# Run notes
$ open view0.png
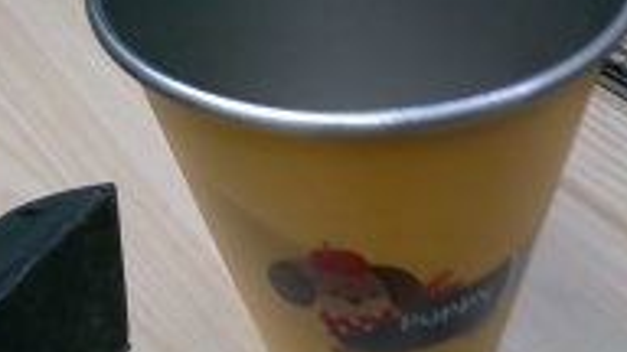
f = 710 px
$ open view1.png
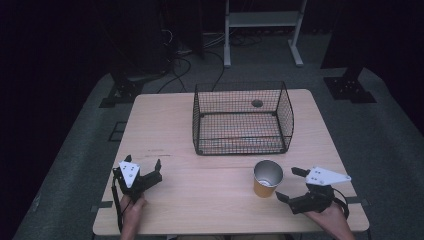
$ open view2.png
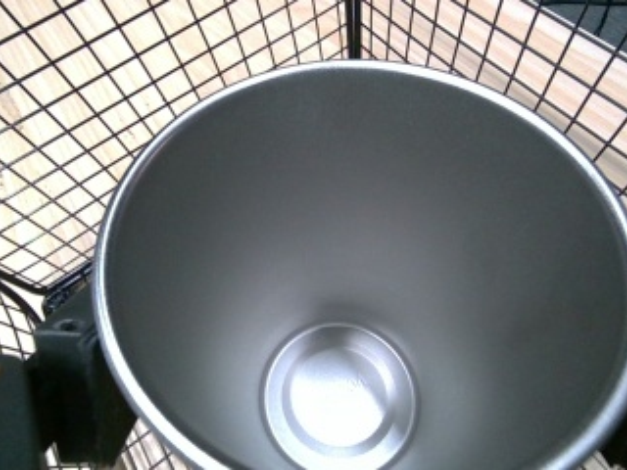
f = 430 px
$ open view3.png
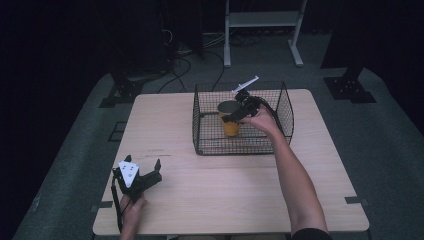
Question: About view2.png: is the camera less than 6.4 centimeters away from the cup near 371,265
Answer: no

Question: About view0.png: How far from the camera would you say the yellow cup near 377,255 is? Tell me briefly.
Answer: Approximately 10.8 centimeters.

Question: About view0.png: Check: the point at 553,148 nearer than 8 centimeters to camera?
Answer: no

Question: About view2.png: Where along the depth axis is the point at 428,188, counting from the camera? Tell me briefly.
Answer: About 9.4 centimeters.

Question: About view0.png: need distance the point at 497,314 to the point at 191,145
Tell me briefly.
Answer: Close to 7.4 centimeters.

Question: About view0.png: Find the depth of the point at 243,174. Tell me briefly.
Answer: That's 9.8 centimeters.

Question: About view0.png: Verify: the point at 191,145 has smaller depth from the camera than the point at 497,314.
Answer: yes

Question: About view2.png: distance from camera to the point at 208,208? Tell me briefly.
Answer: It's about 8.7 centimeters away.

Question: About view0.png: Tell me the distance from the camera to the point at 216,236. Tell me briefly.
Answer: Its depth is about 12.7 centimeters.

